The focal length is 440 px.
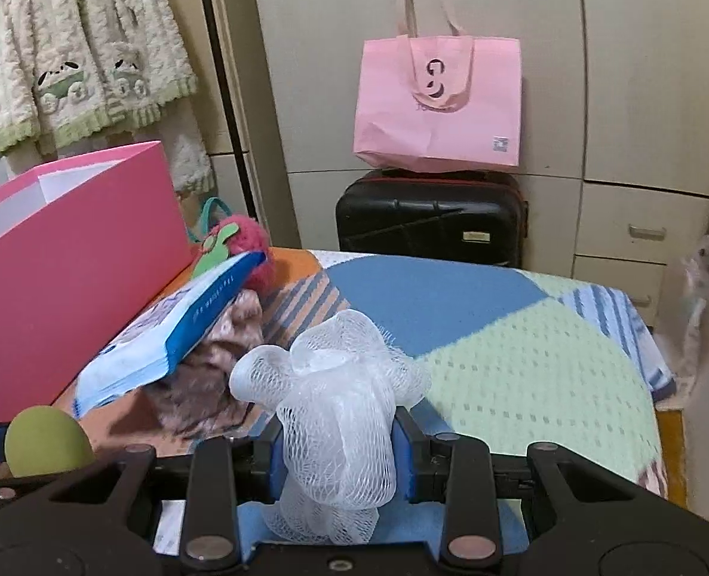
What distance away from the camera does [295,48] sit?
89.5 cm

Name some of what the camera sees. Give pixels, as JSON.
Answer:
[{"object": "mesh puff", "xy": [331, 400]}]

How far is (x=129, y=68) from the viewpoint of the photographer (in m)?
0.914

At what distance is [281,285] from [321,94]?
0.760m

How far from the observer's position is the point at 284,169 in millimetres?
1316

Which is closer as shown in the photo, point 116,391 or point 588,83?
point 116,391

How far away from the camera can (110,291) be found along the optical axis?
28.1 cm

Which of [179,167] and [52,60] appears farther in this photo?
[179,167]

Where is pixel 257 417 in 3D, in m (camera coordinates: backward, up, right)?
(-0.213, -0.065, -0.048)

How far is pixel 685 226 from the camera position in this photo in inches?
32.42

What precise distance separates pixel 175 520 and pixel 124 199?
0.225 meters

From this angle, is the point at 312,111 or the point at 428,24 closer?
the point at 428,24

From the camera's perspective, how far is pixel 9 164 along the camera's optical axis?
76.2 centimetres

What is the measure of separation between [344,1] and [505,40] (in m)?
0.347

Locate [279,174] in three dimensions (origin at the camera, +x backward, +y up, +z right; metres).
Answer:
(-1.315, 0.346, -0.226)

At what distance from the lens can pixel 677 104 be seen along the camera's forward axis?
0.697 metres

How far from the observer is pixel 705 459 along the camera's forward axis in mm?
684

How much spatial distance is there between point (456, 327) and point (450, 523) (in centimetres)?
20.4
